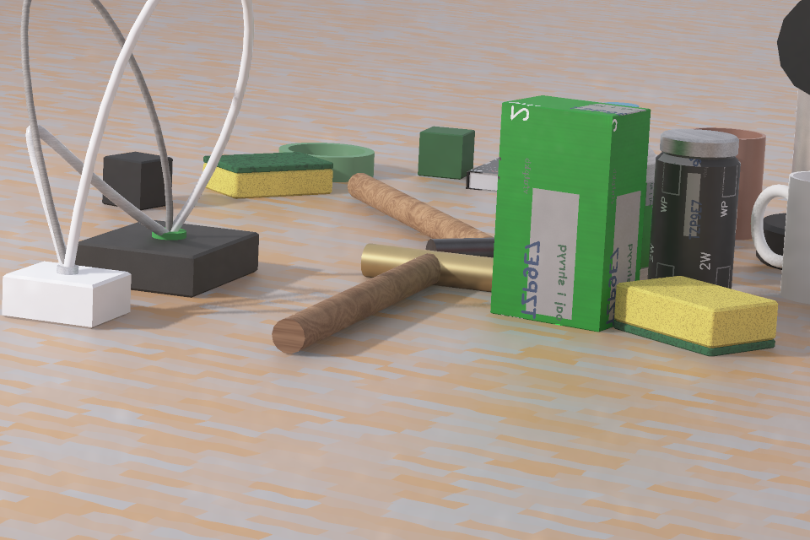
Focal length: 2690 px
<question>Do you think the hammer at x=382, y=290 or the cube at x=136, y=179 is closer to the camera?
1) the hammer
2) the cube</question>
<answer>1</answer>
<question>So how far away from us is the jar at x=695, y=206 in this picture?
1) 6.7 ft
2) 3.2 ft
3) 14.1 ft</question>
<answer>1</answer>
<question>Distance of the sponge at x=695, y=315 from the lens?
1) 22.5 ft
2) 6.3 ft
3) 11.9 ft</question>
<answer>2</answer>
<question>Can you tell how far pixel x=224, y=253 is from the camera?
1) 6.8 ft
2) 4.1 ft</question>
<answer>1</answer>
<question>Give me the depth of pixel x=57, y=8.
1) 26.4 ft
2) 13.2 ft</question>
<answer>2</answer>
